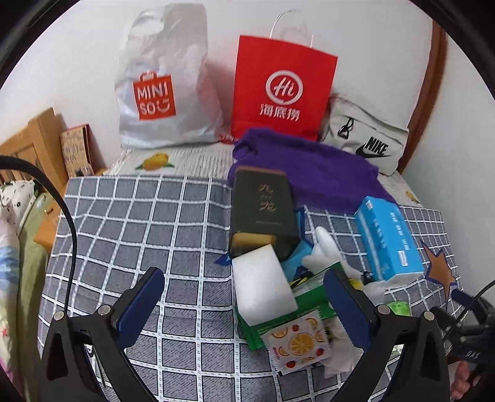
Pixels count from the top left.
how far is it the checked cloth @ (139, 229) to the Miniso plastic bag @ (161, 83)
264 mm
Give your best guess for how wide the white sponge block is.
50 mm
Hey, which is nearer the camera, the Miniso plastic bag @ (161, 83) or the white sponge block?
the white sponge block
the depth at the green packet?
160 mm
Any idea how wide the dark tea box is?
79 mm
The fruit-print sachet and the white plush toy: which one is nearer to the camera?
the fruit-print sachet
